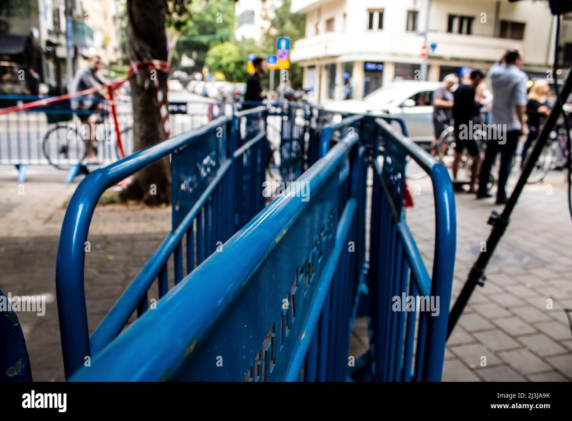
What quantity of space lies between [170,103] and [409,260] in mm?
7514

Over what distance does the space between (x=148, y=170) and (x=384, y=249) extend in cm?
466

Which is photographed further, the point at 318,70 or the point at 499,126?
the point at 318,70

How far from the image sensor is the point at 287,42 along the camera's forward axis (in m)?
12.6

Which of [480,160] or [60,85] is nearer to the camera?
[480,160]

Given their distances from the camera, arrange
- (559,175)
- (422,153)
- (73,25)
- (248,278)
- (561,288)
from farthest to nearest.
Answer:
(73,25), (559,175), (561,288), (422,153), (248,278)

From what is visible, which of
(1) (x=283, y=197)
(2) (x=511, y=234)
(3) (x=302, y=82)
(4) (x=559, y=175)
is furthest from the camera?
(3) (x=302, y=82)

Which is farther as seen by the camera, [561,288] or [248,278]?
[561,288]

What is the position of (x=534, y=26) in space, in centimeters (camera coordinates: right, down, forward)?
(1536, -1139, 3416)

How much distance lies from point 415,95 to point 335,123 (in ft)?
33.5

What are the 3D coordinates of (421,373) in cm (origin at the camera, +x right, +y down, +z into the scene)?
(45, 54, 183)

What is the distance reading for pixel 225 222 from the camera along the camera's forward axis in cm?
370

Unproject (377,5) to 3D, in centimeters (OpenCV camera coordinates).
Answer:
(273, -613, 1653)

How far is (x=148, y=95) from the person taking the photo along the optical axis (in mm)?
6891

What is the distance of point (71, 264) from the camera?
133 centimetres

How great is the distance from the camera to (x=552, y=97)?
1198cm

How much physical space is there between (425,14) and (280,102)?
15.8 meters

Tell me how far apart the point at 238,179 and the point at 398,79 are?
25.1m

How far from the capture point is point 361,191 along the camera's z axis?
3227 millimetres

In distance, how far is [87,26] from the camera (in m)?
32.8

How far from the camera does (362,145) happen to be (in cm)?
356

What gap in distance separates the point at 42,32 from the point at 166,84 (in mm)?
28217

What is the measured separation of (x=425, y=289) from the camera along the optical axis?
188 cm
